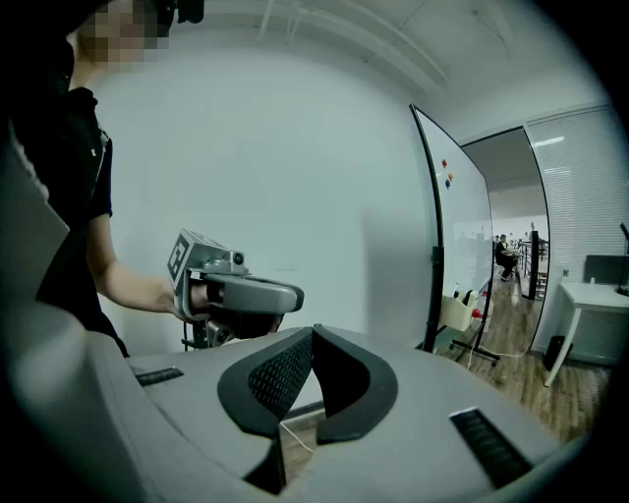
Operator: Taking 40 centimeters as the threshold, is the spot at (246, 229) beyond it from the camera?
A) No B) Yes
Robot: B
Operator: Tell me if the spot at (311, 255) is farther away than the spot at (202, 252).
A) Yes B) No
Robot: A
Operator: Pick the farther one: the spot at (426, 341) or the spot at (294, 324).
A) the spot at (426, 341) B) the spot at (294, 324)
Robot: B
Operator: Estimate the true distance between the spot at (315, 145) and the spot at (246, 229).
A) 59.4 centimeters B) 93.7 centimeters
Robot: A
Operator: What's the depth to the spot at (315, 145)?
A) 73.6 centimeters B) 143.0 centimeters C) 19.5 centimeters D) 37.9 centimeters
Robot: A
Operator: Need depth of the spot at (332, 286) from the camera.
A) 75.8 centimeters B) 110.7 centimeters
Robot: A
